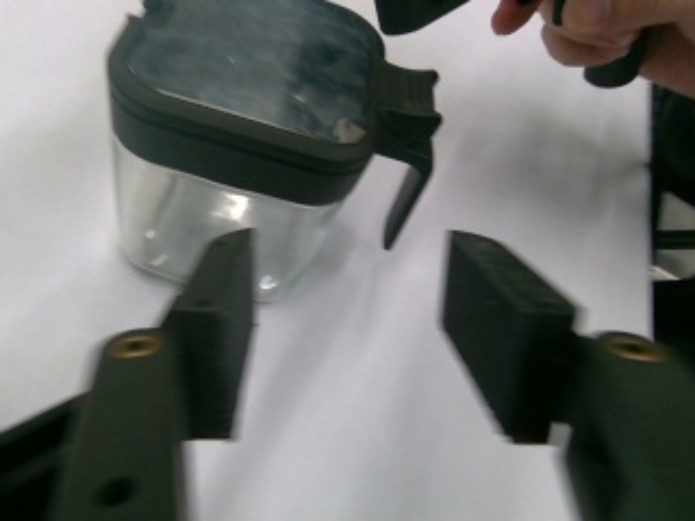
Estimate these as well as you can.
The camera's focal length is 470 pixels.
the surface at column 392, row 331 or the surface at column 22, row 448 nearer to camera surface at column 22, row 448
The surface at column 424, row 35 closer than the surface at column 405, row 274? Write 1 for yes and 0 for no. 0
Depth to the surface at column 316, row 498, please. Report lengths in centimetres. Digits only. 15.5
